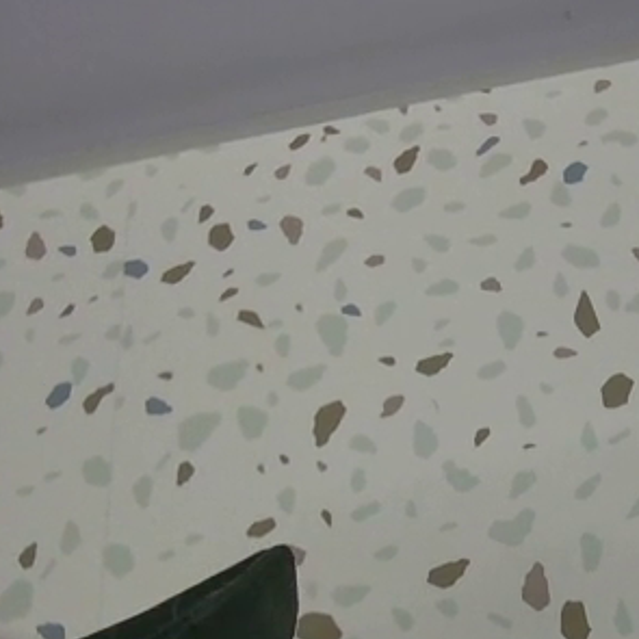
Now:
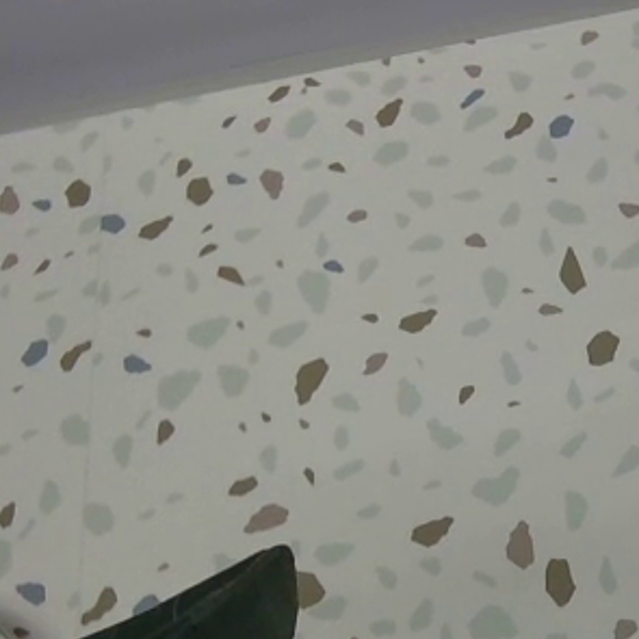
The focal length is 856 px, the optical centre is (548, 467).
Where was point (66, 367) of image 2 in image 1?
[88, 409]
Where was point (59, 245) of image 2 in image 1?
[84, 290]
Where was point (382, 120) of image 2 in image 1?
[399, 166]
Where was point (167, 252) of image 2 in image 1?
[189, 296]
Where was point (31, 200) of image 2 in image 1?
[57, 246]
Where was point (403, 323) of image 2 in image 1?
[420, 366]
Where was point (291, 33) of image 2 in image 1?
[311, 83]
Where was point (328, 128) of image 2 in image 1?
[346, 175]
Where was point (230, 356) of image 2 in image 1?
[250, 398]
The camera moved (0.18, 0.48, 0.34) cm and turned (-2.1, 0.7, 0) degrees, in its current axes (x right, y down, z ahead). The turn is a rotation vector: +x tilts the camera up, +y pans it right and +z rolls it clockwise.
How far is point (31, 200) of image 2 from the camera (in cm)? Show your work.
Same point in image 1: (57, 246)
Lens distortion: too large to triangulate
Depth by eye ~ 46.6 cm
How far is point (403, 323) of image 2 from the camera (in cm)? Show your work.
Same point in image 1: (420, 366)
Lens distortion: small
Without the rotation = (420, 366) rotated by (2.1, -0.7, 0) degrees = (409, 334)
Disparity in y = 334 - 323 = 11 px
Pixels from centre = 334 - 467 = -133 px
Depth = (focal length * move down - pixels from centre * move ahead) / disparity = (856 * 0.48 - (-133) * 0.34) / 11 = (410.88 - (-45.22)) / 11 = 456.1 / 11 = 41.5 cm
